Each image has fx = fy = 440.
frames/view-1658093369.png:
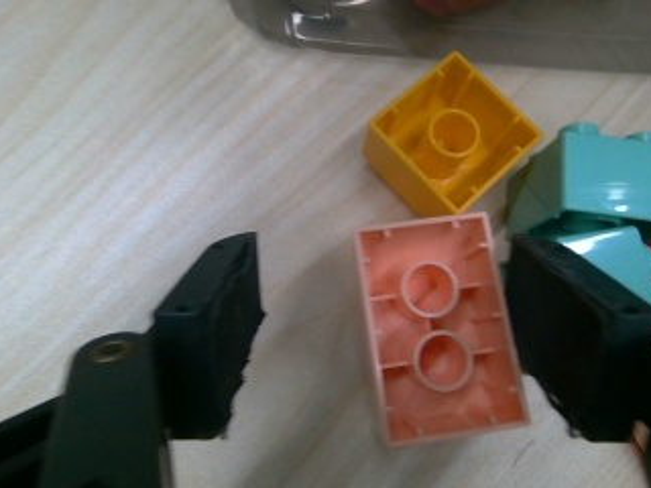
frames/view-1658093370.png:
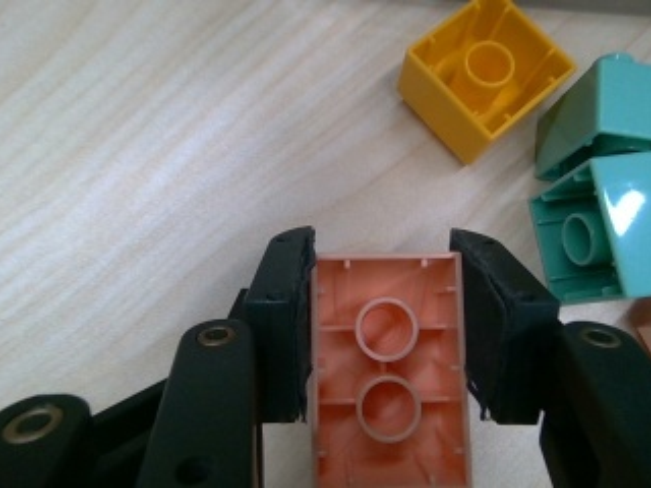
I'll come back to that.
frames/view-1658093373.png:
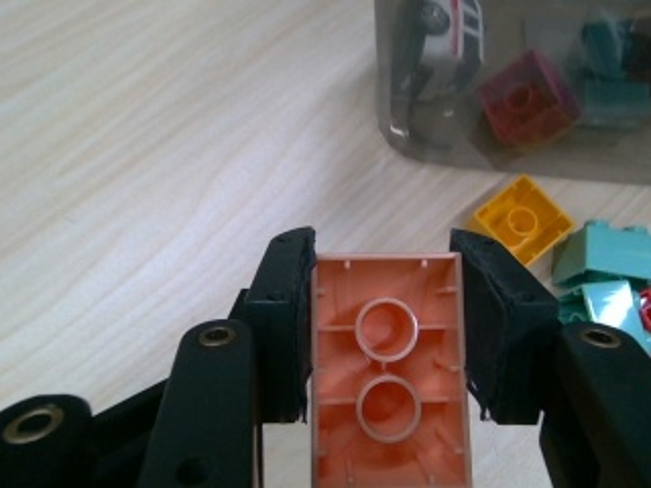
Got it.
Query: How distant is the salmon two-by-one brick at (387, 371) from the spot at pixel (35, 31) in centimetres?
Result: A straight line from the spot at pixel (35, 31) to the salmon two-by-one brick at (387, 371) would be 29.2 cm long.
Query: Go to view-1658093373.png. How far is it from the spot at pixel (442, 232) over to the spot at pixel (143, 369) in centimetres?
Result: The spot at pixel (442, 232) and the spot at pixel (143, 369) sit about 15.0 cm from each other.
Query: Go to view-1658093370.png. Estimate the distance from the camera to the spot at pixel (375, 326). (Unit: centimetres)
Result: From the lens, the spot at pixel (375, 326) is about 8.6 cm away.
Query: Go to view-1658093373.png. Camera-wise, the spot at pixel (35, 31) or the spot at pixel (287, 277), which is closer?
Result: Of the spot at pixel (35, 31) and the spot at pixel (287, 277), the shallower in depth is the spot at pixel (287, 277).
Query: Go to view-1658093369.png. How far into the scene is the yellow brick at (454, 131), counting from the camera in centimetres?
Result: The yellow brick at (454, 131) has a depth from the camera of 11.3 cm.
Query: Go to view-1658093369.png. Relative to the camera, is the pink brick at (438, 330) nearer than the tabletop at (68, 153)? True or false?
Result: true
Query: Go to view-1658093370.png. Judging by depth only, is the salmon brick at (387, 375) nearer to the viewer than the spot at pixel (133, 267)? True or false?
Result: true
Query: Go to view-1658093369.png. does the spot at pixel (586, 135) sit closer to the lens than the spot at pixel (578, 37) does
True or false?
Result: true
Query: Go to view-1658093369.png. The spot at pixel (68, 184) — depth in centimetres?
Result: The spot at pixel (68, 184) sits 12.8 cm from the camera.
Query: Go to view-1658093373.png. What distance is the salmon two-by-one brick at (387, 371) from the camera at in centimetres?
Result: Seen from the camera, the salmon two-by-one brick at (387, 371) lies at a depth of 8.7 cm.
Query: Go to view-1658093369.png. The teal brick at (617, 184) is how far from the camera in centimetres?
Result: The picture puts the teal brick at (617, 184) at a depth of 9.6 cm.
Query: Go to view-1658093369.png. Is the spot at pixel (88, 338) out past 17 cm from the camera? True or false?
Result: false
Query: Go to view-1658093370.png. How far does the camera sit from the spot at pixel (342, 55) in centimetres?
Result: From the lens, the spot at pixel (342, 55) is about 13.5 cm away.
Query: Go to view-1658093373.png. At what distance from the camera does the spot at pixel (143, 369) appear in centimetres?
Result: Relative to the camera, the spot at pixel (143, 369) sits at a depth of 19.9 cm.
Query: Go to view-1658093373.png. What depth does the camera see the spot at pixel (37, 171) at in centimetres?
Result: The spot at pixel (37, 171) lies at roughly 23.3 cm from the camera.
